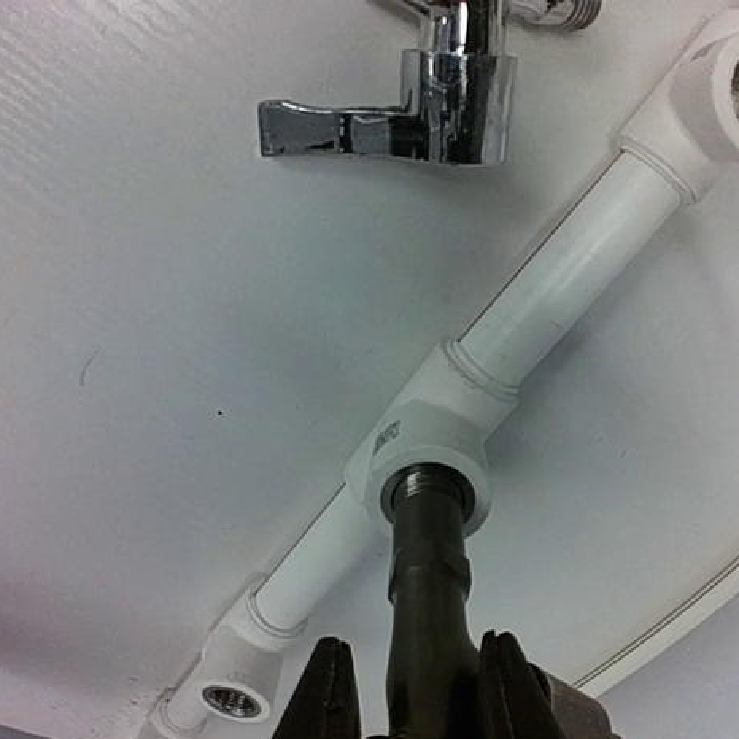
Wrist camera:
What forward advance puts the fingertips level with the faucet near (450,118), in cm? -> 8.0
